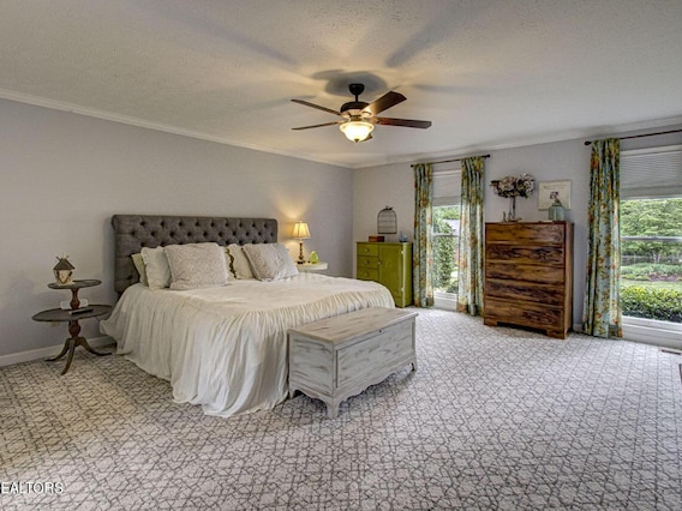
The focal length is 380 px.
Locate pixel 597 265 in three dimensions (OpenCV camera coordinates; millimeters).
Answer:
(3152, 126, 4655)

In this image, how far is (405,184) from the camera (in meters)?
6.52

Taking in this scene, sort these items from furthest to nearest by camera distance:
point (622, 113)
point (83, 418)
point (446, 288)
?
point (446, 288), point (622, 113), point (83, 418)

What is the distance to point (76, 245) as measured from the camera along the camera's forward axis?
3892 mm

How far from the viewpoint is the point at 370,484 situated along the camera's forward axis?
197 cm

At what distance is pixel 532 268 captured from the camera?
4797 mm

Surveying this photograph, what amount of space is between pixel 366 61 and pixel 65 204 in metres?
3.28

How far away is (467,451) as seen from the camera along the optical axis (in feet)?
7.45

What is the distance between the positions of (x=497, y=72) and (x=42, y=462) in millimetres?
4004

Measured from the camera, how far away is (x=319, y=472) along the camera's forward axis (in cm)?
207

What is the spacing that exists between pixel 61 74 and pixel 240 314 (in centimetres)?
244

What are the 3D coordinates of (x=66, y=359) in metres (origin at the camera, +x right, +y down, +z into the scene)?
(-2.70, 1.02, 3.71)

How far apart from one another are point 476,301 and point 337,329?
11.6 feet

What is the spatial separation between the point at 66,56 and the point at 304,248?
4019mm

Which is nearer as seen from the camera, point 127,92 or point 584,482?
point 584,482

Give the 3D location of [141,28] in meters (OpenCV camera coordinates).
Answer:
(-1.23, -1.40, 2.32)

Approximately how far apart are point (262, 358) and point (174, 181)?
2886 millimetres

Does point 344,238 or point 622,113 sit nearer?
point 622,113

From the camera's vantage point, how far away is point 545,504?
6.04ft

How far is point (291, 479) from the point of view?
2.01 metres

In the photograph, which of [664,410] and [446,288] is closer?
[664,410]

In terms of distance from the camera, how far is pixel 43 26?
232 cm

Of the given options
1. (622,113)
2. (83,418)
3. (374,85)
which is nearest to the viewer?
(83,418)
